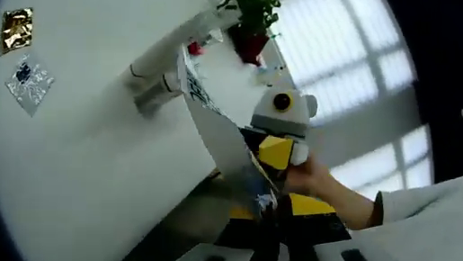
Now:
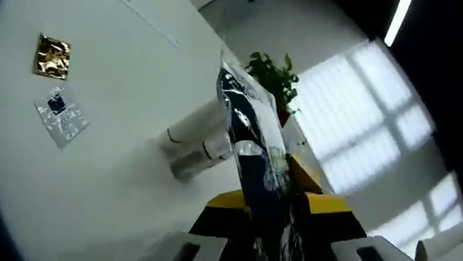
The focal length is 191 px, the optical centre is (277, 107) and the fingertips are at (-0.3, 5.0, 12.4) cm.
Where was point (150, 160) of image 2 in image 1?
[115, 99]
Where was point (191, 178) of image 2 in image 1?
[156, 111]
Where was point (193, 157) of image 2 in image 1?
[156, 89]
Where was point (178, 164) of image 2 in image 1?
[142, 98]
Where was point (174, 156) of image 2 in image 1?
[138, 90]
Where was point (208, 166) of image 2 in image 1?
[172, 97]
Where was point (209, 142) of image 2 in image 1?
[170, 74]
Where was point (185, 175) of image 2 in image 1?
[151, 107]
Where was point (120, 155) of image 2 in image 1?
[85, 102]
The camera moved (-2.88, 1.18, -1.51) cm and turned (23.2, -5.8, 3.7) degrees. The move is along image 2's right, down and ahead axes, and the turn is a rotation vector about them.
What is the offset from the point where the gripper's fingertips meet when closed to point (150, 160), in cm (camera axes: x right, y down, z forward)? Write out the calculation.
Match in image 1: (115, 99)
Lens distortion: too large to triangulate
Depth by eye ≈ 23.5 cm
Right of the camera ≈ -19.3 cm
Down from the camera ≈ 8.0 cm
From the fingertips = (right, down, depth) − fingertips = (-19.3, 8.0, 23.5) − (-0.3, 5.0, 12.4) = (-19.0, 3.0, 11.1) cm
Between the fingers? no
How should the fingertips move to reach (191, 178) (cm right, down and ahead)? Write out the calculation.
Match in image 1: (156, 111)
Lens distortion: too large to triangulate
Depth by eye ≈ 30.8 cm
Right of the camera ≈ -15.9 cm
Down from the camera ≈ 13.0 cm
From the fingertips = (right, down, depth) − fingertips = (-15.9, 13.0, 30.8) − (-0.3, 5.0, 12.4) = (-15.6, 8.0, 18.4) cm
Between the fingers? no
